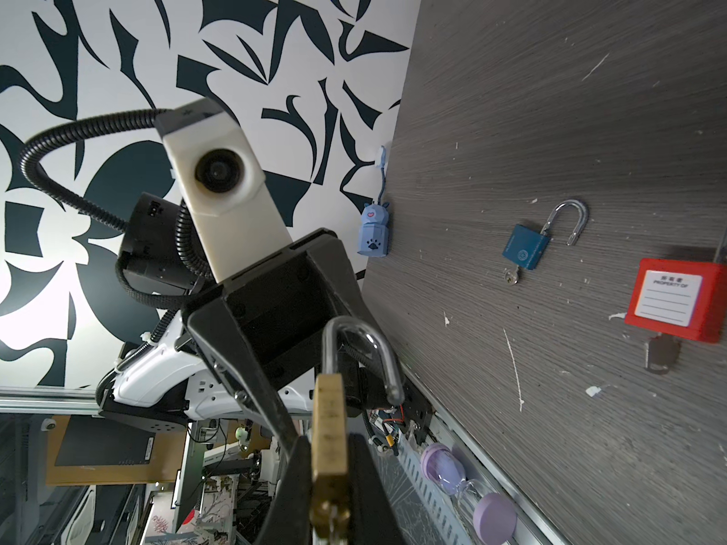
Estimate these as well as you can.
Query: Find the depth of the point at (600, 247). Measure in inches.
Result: 11.1 in from the camera.
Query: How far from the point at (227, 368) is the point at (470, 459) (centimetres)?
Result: I get 34.7 cm.
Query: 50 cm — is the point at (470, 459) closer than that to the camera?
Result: yep
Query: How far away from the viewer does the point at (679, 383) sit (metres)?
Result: Roughly 0.227 m from the viewpoint.
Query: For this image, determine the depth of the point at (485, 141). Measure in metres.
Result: 0.427 m, roughly.
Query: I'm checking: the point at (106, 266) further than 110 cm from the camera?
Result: nope
